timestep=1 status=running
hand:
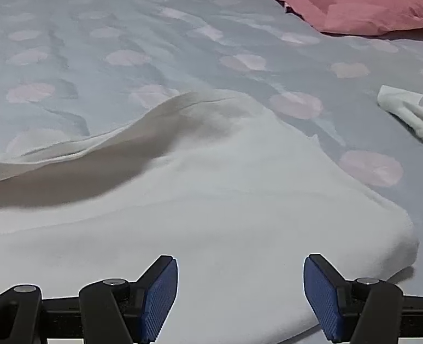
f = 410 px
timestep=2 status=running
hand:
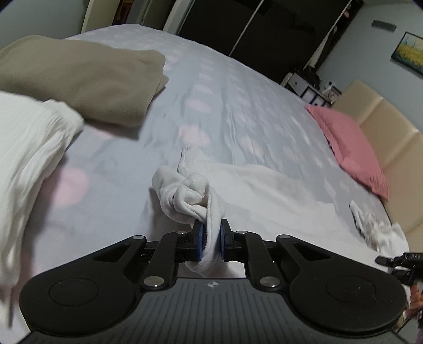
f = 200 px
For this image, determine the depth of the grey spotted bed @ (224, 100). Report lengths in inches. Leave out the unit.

24.9

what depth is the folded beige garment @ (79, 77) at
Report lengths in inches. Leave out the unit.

10.5

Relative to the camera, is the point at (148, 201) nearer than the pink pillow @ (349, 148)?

yes

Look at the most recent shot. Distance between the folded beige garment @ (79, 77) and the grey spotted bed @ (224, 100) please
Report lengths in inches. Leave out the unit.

18.5

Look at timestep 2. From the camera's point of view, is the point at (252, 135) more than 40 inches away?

no

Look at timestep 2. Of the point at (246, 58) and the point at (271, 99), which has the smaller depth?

point at (271, 99)

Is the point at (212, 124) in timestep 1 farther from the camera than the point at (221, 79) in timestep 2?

no

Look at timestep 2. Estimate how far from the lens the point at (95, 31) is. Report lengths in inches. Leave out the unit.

26.8

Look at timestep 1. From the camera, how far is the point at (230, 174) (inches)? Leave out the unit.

15.3

